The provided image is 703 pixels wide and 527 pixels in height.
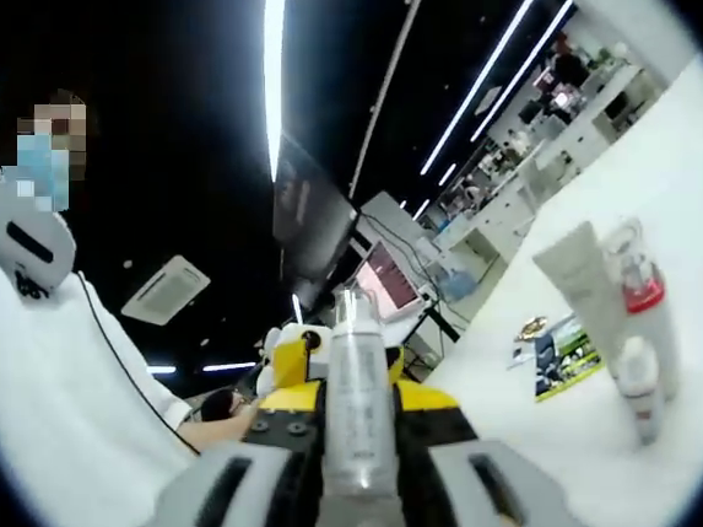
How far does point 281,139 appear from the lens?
2.193ft

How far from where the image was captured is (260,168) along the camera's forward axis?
248.5 centimetres

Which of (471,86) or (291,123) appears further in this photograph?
(471,86)

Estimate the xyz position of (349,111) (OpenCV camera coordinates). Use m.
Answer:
(-0.047, -1.882, 2.785)

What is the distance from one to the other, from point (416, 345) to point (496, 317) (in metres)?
1.816

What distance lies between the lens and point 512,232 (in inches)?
94.65

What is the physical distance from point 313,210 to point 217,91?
1634 mm

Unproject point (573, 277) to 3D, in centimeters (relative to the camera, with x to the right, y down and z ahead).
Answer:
(16.3, 0.9, 13.7)

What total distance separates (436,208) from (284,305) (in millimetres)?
3921

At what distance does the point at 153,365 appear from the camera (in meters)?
3.581

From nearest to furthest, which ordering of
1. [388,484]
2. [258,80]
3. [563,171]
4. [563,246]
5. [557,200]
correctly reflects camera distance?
[388,484] < [563,246] < [557,200] < [258,80] < [563,171]

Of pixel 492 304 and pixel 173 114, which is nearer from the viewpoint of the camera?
pixel 492 304

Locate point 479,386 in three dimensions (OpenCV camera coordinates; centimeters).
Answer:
(23.0, 22.3, 38.7)

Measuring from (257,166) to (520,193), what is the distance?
105.64 inches

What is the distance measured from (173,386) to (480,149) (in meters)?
8.541

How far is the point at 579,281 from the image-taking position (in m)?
0.134

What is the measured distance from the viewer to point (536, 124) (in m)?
3.508

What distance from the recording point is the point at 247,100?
1.700 metres

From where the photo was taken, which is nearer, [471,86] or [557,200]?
[557,200]

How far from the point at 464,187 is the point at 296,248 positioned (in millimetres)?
4910

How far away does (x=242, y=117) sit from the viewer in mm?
1814

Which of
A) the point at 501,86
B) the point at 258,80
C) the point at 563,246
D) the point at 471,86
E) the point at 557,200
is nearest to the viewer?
the point at 563,246

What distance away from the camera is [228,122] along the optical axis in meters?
1.767
